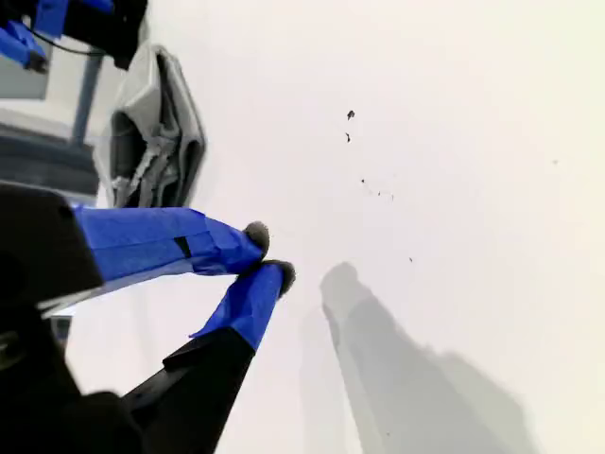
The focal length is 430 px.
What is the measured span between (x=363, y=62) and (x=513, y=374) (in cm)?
11.6

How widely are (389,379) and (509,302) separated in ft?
0.145

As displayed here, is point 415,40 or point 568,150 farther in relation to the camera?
point 415,40

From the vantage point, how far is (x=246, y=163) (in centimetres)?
22.3

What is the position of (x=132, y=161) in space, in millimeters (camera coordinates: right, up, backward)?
(-125, 47, -309)

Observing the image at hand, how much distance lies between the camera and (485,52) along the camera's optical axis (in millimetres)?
119

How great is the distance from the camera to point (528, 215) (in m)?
0.103

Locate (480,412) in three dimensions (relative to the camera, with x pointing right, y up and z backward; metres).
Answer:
(0.042, -0.045, -0.104)

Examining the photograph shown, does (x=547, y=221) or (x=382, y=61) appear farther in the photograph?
(x=382, y=61)

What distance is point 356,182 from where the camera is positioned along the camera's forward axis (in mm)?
153

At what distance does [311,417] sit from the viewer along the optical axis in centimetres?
15.3

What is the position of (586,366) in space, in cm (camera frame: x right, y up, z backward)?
(5.8, -2.9, -8.8)

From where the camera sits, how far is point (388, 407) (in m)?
0.126

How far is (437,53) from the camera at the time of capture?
0.133 metres

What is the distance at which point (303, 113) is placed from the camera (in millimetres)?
187

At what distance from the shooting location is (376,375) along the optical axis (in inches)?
5.20

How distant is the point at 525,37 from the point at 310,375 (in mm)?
126

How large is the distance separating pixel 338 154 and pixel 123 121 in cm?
21.2

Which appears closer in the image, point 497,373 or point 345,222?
point 497,373

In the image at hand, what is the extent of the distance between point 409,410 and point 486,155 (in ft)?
0.241
